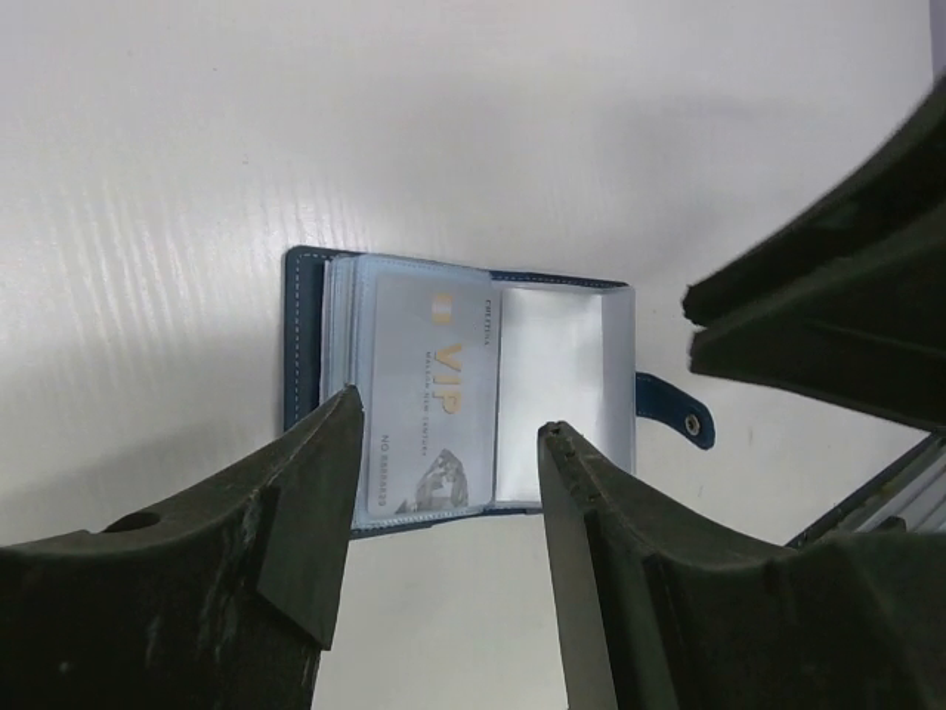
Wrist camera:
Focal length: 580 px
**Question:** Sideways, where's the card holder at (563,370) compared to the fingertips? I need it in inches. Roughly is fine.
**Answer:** right by 2

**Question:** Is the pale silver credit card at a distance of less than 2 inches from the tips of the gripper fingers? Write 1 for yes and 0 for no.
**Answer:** 0

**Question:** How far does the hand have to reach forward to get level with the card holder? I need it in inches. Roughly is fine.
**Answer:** 3

